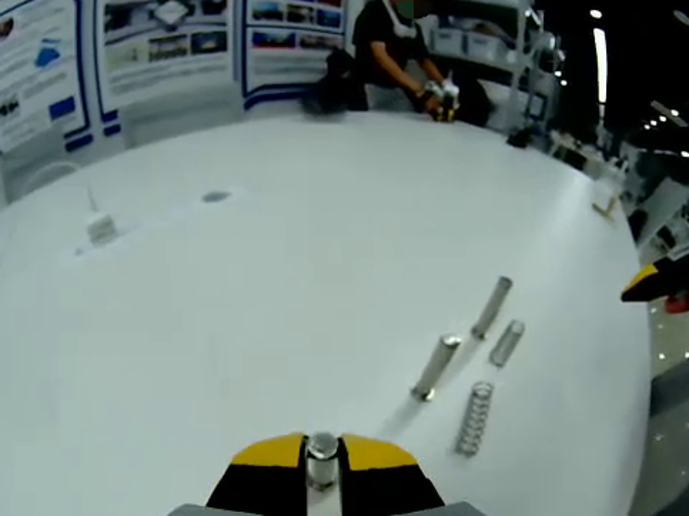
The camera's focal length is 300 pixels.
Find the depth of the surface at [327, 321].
around 232 mm
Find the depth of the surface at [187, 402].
around 159 mm
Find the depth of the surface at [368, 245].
around 326 mm
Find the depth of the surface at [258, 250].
around 303 mm
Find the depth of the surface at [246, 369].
around 187 mm
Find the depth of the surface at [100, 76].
around 1111 mm
